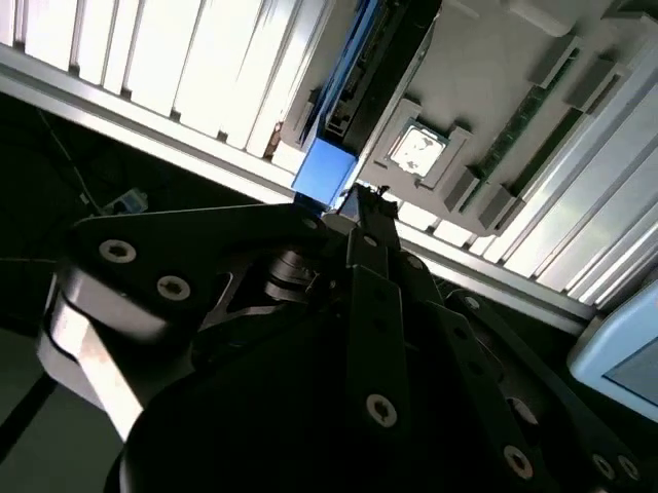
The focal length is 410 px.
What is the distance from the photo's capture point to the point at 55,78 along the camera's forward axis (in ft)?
1.00

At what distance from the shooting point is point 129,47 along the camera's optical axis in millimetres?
296

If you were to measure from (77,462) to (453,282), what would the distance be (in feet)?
4.78

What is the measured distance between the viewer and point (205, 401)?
2.41 inches

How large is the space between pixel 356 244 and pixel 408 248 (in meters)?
0.27

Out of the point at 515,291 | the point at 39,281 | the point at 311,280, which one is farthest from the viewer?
the point at 39,281

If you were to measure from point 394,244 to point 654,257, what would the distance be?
0.38m

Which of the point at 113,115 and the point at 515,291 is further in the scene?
the point at 515,291

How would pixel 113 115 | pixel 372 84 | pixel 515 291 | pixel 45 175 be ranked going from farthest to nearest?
pixel 45 175 > pixel 515 291 > pixel 113 115 > pixel 372 84

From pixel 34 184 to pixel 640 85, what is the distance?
4.704 feet

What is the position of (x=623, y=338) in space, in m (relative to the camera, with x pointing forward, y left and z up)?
(0.383, -0.282, -0.090)

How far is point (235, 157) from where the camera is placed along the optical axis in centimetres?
33.8

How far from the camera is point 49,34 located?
0.958ft

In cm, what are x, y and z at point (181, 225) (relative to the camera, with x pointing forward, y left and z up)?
(8.9, 3.2, 0.4)

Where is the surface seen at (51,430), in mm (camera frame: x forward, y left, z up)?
(1342, 919, -623)

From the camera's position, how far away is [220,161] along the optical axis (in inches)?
13.51

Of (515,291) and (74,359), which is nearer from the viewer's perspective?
(74,359)

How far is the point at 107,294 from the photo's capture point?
6.8cm

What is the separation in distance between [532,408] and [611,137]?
1.026ft

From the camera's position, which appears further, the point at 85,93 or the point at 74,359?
the point at 85,93

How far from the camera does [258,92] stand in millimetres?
311

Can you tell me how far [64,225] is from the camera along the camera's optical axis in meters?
1.27

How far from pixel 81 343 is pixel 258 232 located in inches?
1.76
